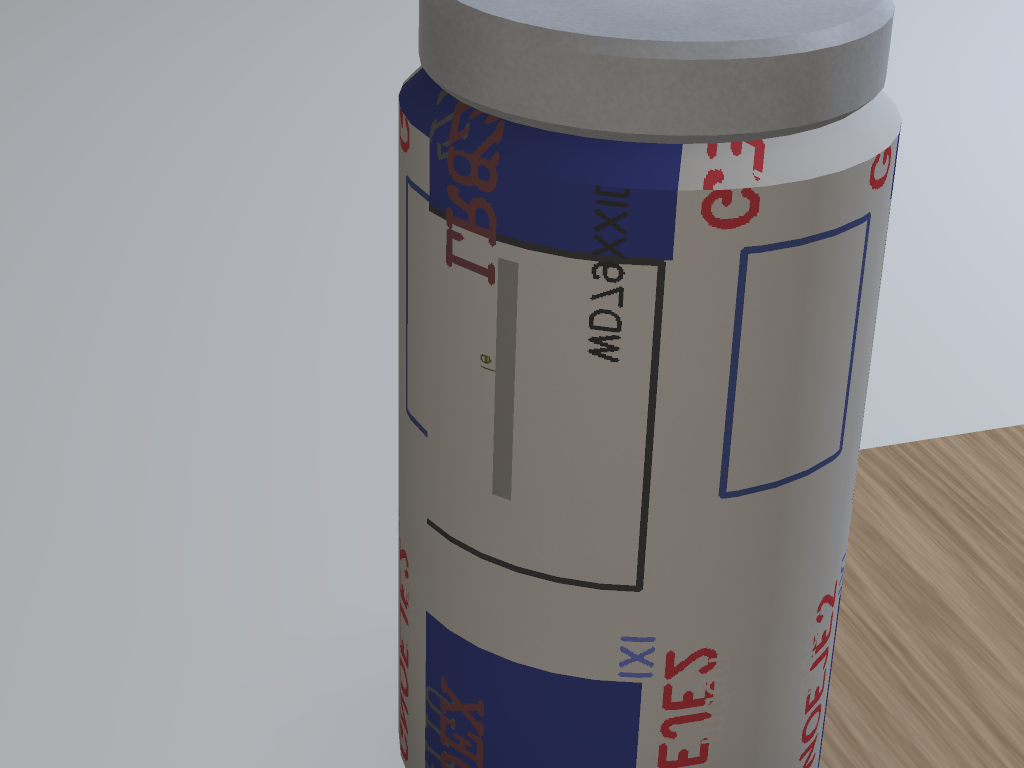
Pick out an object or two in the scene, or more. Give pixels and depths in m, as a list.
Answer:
- jar (633, 373): 0.274 m

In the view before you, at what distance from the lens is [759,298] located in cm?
27.2

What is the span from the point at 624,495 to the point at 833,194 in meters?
0.06

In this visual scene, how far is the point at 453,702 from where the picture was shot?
1.040 ft

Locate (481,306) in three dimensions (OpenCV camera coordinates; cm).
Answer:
(-0.5, -1.2, 28.0)

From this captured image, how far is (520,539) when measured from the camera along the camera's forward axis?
29.3 cm

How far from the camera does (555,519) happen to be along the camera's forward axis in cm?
28.8

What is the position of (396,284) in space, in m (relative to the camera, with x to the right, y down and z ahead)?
(-0.035, -0.030, 0.556)

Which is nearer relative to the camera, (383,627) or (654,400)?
(654,400)

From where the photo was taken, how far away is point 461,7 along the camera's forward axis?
0.889 ft

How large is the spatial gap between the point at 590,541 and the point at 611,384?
28 millimetres

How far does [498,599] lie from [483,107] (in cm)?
8.1

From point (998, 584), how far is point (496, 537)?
0.542ft

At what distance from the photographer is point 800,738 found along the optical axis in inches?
12.74

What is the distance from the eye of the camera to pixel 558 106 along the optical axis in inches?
10.34

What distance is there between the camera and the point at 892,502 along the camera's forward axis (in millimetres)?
447

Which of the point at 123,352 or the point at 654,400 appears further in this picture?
the point at 123,352

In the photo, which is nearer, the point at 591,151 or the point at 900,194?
the point at 591,151
